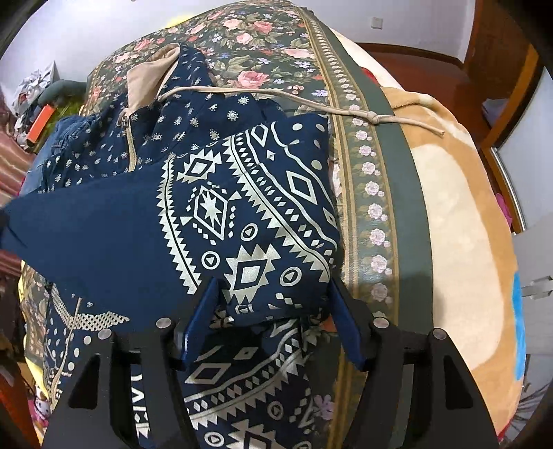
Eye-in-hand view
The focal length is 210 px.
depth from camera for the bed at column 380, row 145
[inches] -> 5.9 in
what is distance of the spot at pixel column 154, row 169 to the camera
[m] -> 0.164 m
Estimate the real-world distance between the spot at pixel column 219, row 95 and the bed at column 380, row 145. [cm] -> 15.6 cm
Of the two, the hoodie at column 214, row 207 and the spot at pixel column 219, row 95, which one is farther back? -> the spot at pixel column 219, row 95
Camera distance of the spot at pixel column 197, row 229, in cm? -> 13.3 cm
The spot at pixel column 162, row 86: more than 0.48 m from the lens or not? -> nope
